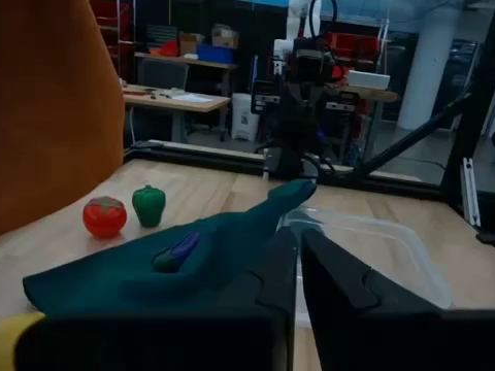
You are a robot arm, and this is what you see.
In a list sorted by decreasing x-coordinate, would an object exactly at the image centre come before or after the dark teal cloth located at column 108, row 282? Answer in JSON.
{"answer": "before"}

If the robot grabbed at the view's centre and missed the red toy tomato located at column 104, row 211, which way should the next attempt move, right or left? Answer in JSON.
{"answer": "left"}

